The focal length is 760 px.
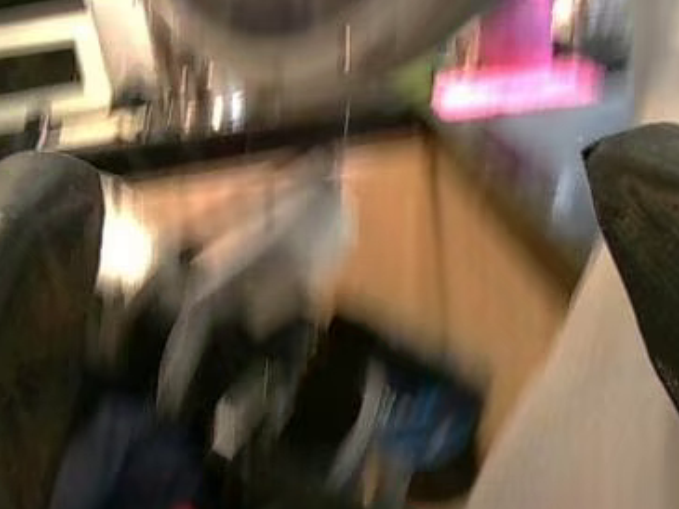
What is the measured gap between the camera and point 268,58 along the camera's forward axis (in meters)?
0.346

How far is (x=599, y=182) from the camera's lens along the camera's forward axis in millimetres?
99

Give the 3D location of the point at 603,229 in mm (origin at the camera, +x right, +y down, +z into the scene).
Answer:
(35, -3, 100)

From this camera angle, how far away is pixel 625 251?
0.094m

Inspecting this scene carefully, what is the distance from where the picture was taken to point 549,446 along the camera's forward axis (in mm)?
292

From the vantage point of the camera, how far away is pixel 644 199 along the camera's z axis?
8.7cm

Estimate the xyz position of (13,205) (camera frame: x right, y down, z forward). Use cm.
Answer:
(-3.2, -0.5, 7.3)

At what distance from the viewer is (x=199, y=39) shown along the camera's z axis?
0.370 m

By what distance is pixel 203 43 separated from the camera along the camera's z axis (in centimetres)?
37.1

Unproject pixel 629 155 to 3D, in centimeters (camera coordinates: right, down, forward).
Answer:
(3.4, -1.2, 9.0)

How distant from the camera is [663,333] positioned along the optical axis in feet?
0.292

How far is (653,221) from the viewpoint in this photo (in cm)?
8.6
